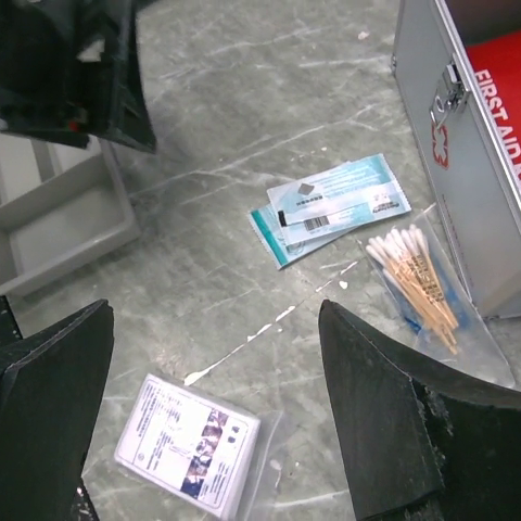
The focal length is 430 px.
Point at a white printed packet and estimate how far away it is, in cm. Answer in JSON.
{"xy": [185, 442], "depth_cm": 29.8}
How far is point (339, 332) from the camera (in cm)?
12.2
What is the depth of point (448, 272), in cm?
32.0
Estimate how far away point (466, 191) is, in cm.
27.3
